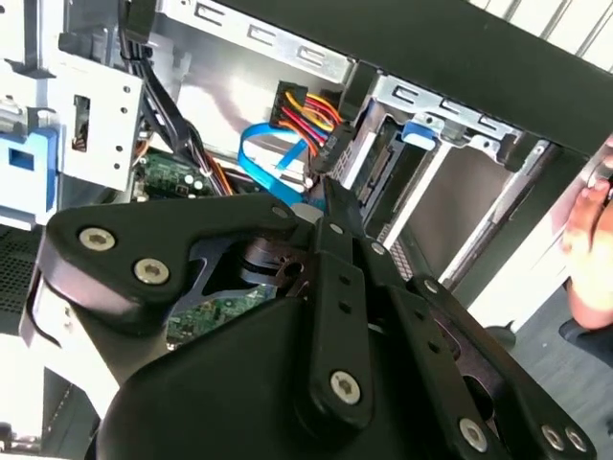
Tell me how far into the scene the spot at column 129, row 258 sits, measured from the camera. I need it in mm. Leave out the unit. -> 74
From where this photo was taken, how far away is the spot at column 233, row 137? I need it in mm. Leave out the unit. -> 354
Which is the closer of the two, the spot at column 301, row 292 or the spot at column 551, row 159? -> spot at column 301, row 292
